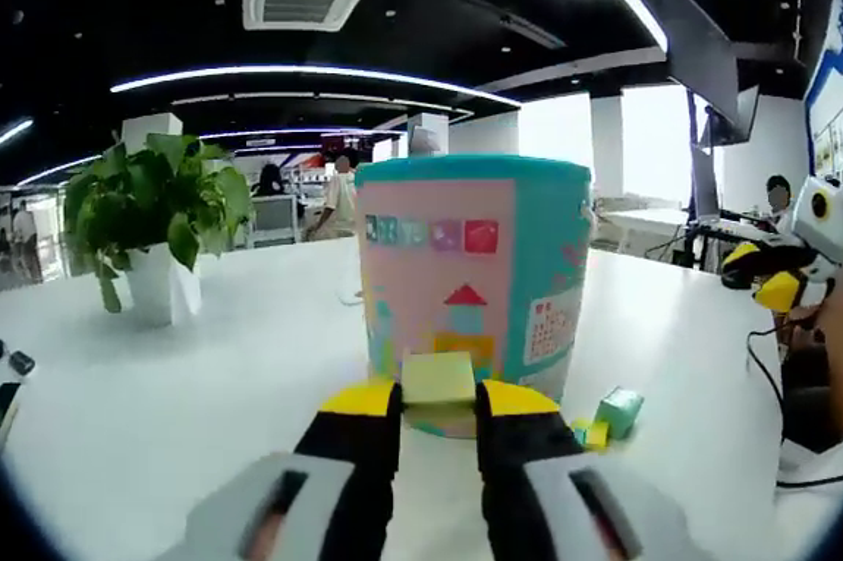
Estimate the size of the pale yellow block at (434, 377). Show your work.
True size: about 3.0 cm
Edge pixels: (401, 380), (472, 375)
Size in the image = sqrt((472 - 401)^2 + (380 - 375)^2) = 71 px
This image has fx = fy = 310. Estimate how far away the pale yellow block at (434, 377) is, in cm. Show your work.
Depth = focal length * true size / size in the image = 310 * 3.0 / 71 = 13.1 cm
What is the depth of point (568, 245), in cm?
18.2
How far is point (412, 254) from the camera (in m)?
0.187
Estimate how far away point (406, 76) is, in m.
4.045
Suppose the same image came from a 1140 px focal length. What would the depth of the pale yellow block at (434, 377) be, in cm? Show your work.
Depth = focal length * true size / size in the image = 1140 * 3.0 / 71 = 48.2 cm
